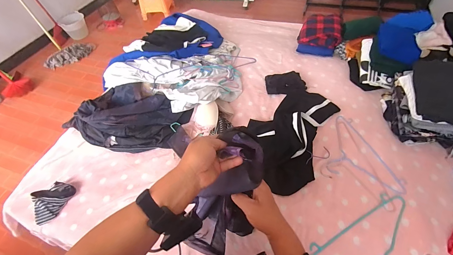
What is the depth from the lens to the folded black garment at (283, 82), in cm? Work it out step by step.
Edge pixels: (266, 88), (305, 82)
Real span parallel to the image plane ≈ 21.5 cm
Span in pixels = sqrt((305 - 266)^2 + (88 - 82)^2) = 39 px
Focal length ≈ 230 px
Depth = focal length * real span / span in pixels = 230 * 21.5 / 39 = 126.8 cm
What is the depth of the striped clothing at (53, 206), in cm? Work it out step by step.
Edge pixels: (33, 210), (76, 190)
Real span parallel to the image plane ≈ 18.5 cm
Span in pixels = sqrt((76 - 33)^2 + (210 - 190)^2) = 47 px
Depth = focal length * real span / span in pixels = 230 * 18.5 / 47 = 90.5 cm
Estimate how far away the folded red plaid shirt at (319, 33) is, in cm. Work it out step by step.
Edge pixels: (297, 38), (341, 38)
Real span parallel to the image plane ≈ 27.2 cm
Span in pixels = 341 - 297 = 44 px
Depth = focal length * real span / span in pixels = 230 * 27.2 / 44 = 142.2 cm
